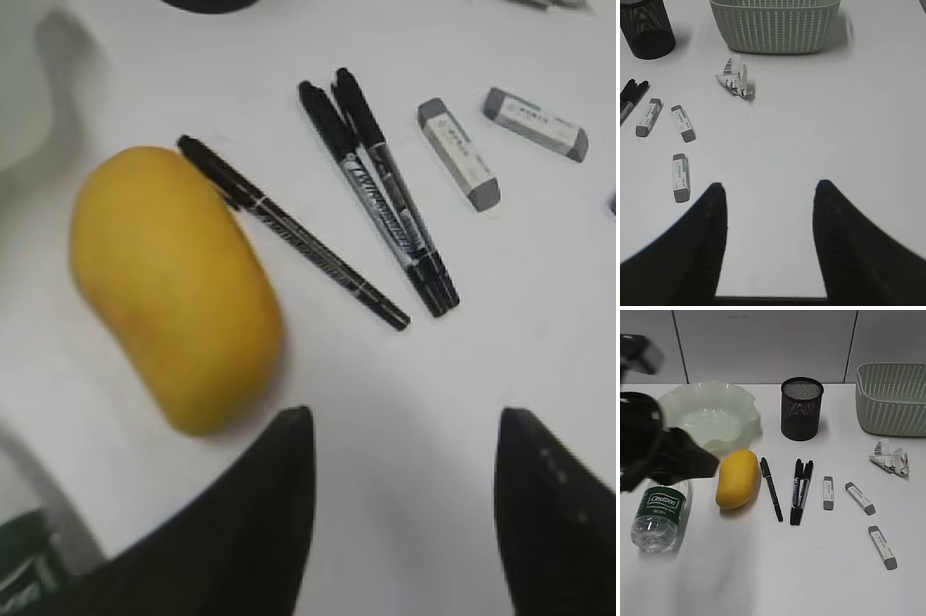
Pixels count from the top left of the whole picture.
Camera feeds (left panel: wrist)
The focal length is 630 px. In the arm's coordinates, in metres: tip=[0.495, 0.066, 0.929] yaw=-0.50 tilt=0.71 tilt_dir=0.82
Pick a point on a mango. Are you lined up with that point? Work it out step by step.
Mango: pixel (174, 301)
Where the gripper would land, going straight down: (319, 483)
Offset right in the image ~ -0.060 m
Offset up in the image ~ 0.060 m
Image right, in the arm's axes = (cos(yaw), sin(yaw)) = (cos(-0.50), sin(-0.50)) = (0.878, -0.479)
Image up, in the arm's axes = (-sin(yaw), cos(yaw)) = (0.479, 0.878)
Move = offset right * image right + offset up * image up = -0.060 * (0.878, -0.479) + 0.060 * (0.479, 0.878) = (-0.024, 0.081) m
New position = tip + move = (0.495, 0.066) + (-0.024, 0.081) = (0.471, 0.147) m
Length of the move = sqrt((-0.024)**2 + 0.081**2) = 0.084 m
Lined up (within 0.02 m)? 0.084 >= 0.02, so no
